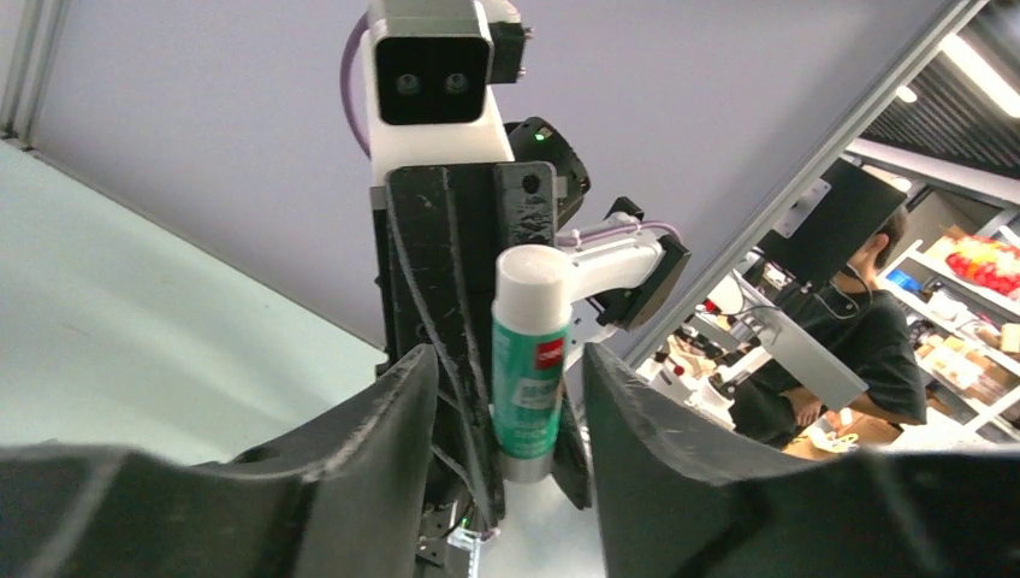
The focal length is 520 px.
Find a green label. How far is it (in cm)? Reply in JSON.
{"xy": [529, 355], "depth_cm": 13.7}
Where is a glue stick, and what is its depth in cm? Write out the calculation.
Position in the image: (533, 265)
Opposite edges: (493, 361), (562, 365)
Span in pixels = √((562 − 493)² + (365 − 361)²) = 69 px
True span ≈ 1.9 cm
Distance = focal length × true span / span in pixels = 520 × 1.9 / 69 = 14.3 cm
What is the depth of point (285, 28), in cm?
72.9
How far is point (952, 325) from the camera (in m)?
3.50
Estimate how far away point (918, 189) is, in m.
4.15
